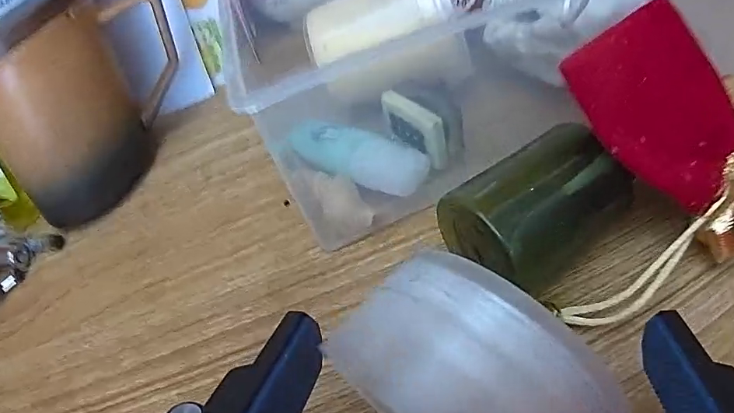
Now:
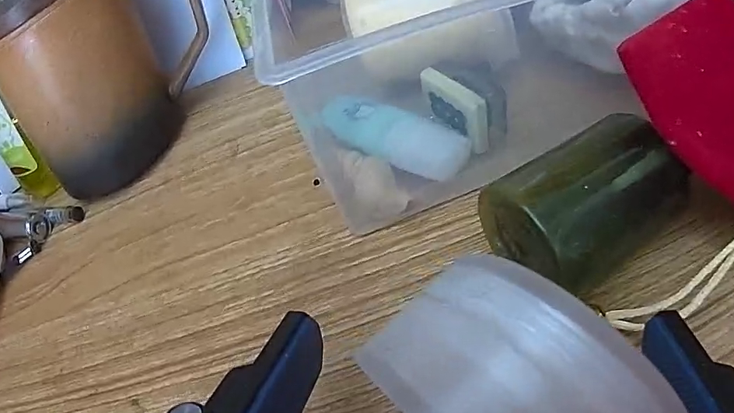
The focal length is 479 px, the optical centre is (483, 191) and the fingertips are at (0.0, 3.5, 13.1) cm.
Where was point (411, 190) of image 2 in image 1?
[376, 206]
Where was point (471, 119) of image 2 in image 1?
[429, 137]
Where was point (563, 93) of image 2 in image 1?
[517, 107]
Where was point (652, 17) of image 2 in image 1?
[597, 31]
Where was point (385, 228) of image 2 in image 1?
[353, 243]
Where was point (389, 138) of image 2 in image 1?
[353, 158]
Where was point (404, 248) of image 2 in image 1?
[372, 261]
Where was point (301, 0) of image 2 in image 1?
[265, 27]
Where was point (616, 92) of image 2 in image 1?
[567, 103]
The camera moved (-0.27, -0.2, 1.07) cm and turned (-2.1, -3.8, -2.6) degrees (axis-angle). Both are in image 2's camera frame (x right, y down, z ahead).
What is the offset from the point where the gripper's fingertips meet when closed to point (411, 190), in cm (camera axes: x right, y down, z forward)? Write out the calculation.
Same point in image 1: (376, 206)
Lens distortion: small
Corrected for the turn = (376, 206) rotated by (2.1, 3.8, 2.6) degrees = (409, 184)
Disparity in y = 184 - 190 = -6 px, too small to triangulate
Depth by eye ~ 16.2 cm
Right of the camera = (x - centre x) * depth / focal length = (411 - 483) * 16.2 / 479 = -2.4 cm
Down from the camera = (y - centre y) * depth / focal length = (190 - 191) * 16.2 / 479 = 0.0 cm
From the fingertips = (right, down, depth) - fingertips = (-2.4, 0.0, 16.2) - (0.0, 3.5, 13.1) = (-2.4, -3.5, 3.1) cm
Between the fingers? no
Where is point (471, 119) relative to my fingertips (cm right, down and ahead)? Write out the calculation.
Same point in image 1: (429, 137)
Lens distortion: small
Corrected for the turn = (429, 137) rotated by (2.1, 3.8, 2.6) degrees = (464, 118)
Disparity in x = 464 - 471 = -7 px, too small to triangulate
Depth by eye ~ 15.1 cm
Right of the camera = (x - centre x) * depth / focal length = (471 - 483) * 15.1 / 479 = -0.4 cm
Down from the camera = (y - centre y) * depth / focal length = (119 - 191) * 15.1 / 479 = -2.3 cm
From the fingertips = (right, down, depth) - fingertips = (-0.4, -2.3, 15.1) - (0.0, 3.5, 13.1) = (-0.4, -5.8, 2.0) cm
Between the fingers? no
